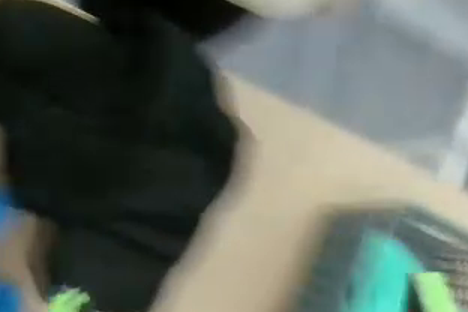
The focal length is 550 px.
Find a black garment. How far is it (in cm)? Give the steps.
Pixel: (122, 138)
Edges: (11, 185), (214, 82)
Apparent size = √((214 - 11)² + (185 - 82)²) = 228 px
Physical size ≈ 19.8 cm
Depth = focal length · physical size / apparent size = 550 · 19.8 / 228 = 47.8 cm
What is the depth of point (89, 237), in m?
0.464
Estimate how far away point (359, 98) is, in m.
1.722
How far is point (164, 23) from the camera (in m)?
0.455
